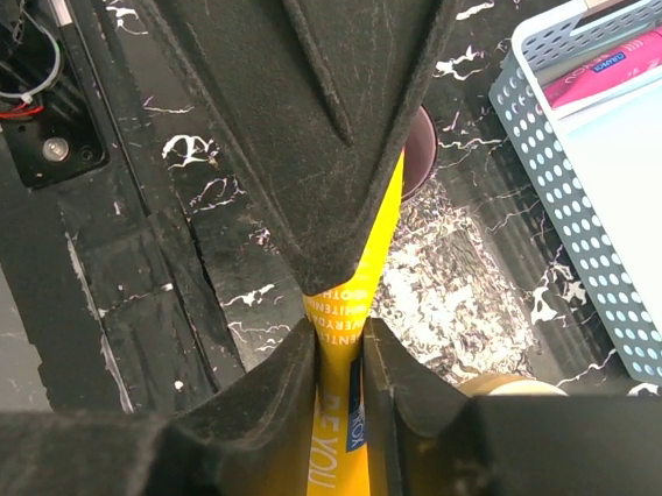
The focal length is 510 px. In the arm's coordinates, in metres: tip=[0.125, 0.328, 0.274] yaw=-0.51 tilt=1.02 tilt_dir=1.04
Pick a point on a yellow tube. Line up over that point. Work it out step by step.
Yellow tube: at (336, 423)
Going straight down, the gripper lands at: (319, 319)
Offset right in the image ≈ 0.004 m
Offset up in the image ≈ -0.028 m
Image right, in the arm's axes = (cos(yaw), sin(yaw)) = (cos(-0.51), sin(-0.51)) = (0.873, -0.488)
Image up, in the arm's axes = (-sin(yaw), cos(yaw)) = (0.488, 0.873)
Move = offset right × image right + offset up × image up = 0.004 × (0.873, -0.488) + (-0.028) × (0.488, 0.873) = (-0.010, -0.026) m
New position = tip + move = (0.125, 0.328) + (-0.010, -0.026) = (0.115, 0.302) m
Distance to move = √((-0.010)² + (-0.026)²) = 0.028 m
Lined up before the move (within 0.02 m)? 0.028 ≥ 0.02, so no
